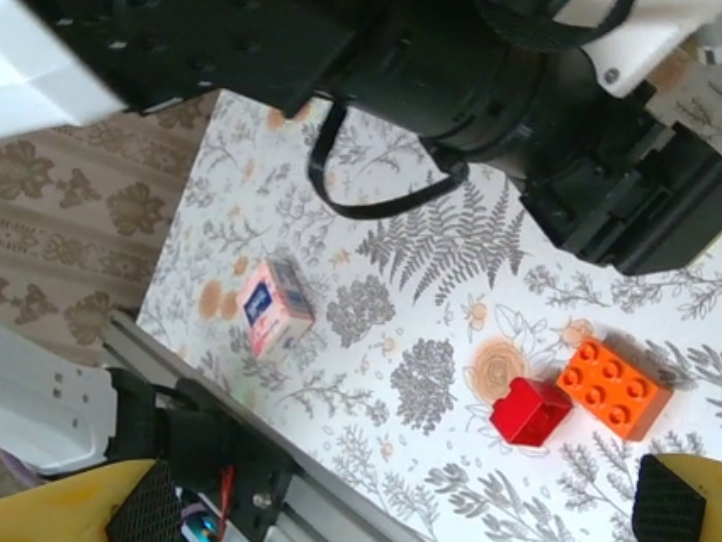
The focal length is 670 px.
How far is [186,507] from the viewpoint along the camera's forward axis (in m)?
0.62

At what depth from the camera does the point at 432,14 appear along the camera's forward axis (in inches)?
7.51

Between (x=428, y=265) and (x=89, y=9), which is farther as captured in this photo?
(x=428, y=265)

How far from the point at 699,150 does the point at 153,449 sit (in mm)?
433

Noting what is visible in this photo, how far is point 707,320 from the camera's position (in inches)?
12.68

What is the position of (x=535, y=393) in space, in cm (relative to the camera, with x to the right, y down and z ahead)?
(9.3, 6.4, 34.9)

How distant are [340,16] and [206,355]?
530 mm

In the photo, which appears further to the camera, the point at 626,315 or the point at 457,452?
the point at 457,452

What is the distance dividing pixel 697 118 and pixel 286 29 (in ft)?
0.90

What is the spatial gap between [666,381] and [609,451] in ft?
0.16

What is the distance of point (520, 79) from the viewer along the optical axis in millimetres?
217

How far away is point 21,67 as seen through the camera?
6.80 inches

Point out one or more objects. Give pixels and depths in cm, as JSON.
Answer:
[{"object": "red brick", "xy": [530, 412], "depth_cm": 34.9}]

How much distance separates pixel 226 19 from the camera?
0.16m

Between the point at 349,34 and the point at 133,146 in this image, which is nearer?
the point at 349,34

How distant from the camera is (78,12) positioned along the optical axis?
0.523ft

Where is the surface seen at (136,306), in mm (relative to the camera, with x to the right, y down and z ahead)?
(-282, 44, 856)

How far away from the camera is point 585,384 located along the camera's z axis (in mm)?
341
